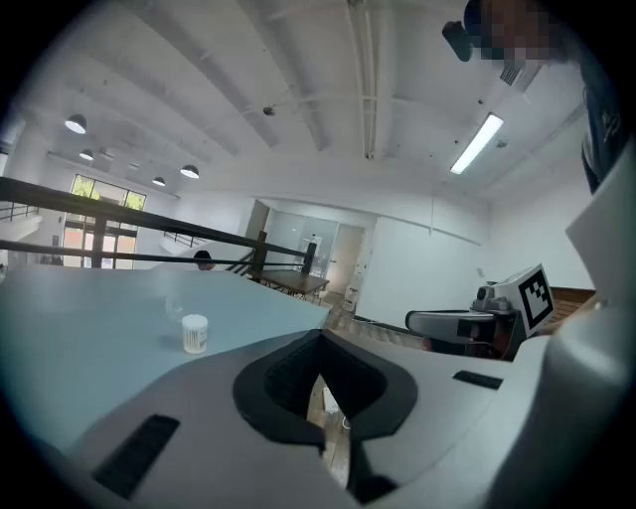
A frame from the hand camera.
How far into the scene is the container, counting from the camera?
Approximately 0.25 m
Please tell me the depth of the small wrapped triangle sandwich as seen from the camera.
No small wrapped triangle sandwich in view, so I can't say.
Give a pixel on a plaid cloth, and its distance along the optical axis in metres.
No plaid cloth in view, so I can't say.
